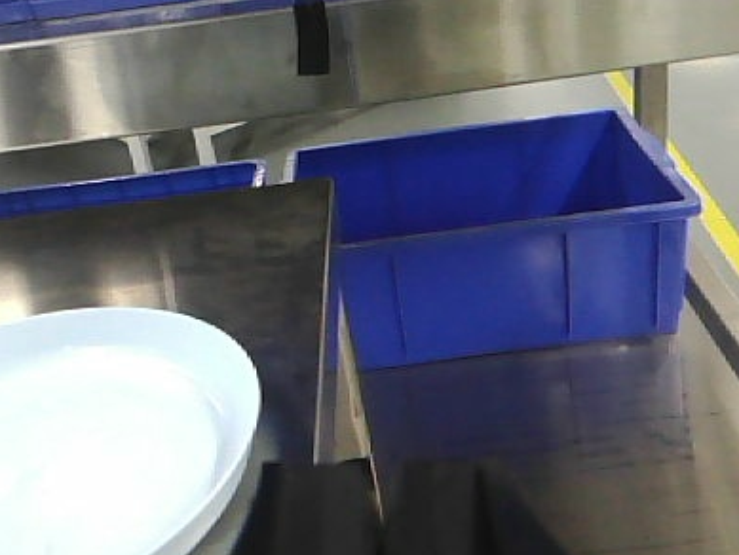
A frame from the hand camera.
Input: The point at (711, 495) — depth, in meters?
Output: about 0.867 meters
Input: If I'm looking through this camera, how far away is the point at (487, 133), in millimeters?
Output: about 1283 millimeters
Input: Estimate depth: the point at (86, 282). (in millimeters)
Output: about 491 millimeters
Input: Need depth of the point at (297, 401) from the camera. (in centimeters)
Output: about 36.7 centimeters
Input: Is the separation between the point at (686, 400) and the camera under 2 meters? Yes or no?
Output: yes
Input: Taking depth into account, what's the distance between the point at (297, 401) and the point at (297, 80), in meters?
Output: about 0.224 meters
